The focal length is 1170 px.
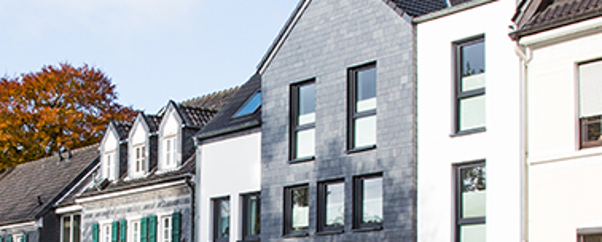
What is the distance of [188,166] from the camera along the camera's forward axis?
3467 centimetres

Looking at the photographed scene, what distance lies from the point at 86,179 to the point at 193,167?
9804 millimetres

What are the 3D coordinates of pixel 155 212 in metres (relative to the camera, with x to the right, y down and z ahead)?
(-4.50, 2.83, 35.79)

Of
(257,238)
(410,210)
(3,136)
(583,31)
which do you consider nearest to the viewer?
(583,31)

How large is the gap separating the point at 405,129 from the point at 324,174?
2932 mm

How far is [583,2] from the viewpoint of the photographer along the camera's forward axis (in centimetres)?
2205

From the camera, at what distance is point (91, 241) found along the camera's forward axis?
130ft

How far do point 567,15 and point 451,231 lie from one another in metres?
5.47

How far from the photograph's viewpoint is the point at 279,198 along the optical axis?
29.8 meters

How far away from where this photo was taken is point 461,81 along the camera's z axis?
83.5 ft

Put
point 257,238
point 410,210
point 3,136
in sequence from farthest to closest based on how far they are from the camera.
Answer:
point 3,136 → point 257,238 → point 410,210

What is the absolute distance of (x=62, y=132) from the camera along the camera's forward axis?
5398cm

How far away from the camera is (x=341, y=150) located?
1105 inches

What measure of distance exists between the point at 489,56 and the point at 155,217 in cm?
1470

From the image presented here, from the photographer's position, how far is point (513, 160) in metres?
23.5

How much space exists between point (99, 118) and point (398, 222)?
3087cm

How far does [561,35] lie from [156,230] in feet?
55.3

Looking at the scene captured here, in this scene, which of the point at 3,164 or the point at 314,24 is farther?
the point at 3,164

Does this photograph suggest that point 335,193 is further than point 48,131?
No

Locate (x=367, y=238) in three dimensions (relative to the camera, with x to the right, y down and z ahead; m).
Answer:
(1.54, 2.73, 27.20)

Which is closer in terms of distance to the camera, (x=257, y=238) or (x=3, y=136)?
(x=257, y=238)

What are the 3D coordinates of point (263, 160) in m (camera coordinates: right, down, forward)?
(-0.98, 1.02, 30.38)

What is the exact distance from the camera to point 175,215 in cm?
3433
